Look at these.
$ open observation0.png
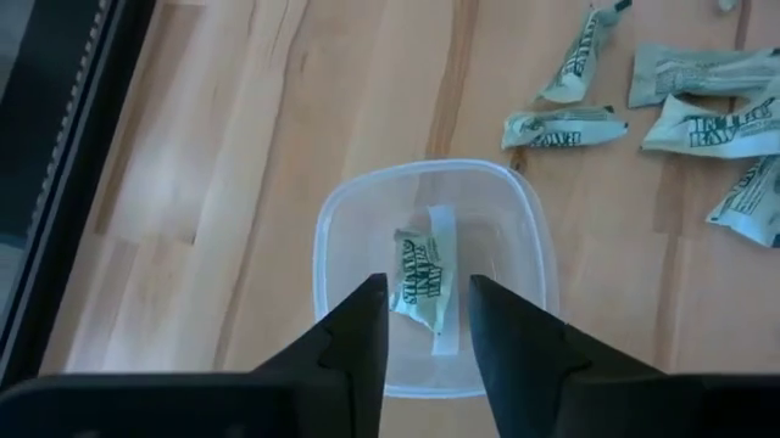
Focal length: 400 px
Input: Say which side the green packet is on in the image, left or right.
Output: right
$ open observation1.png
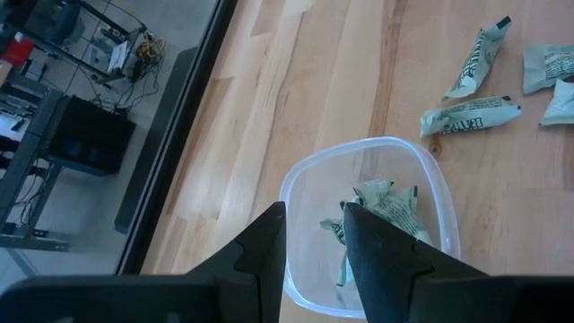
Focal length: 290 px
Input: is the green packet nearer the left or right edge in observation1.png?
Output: right
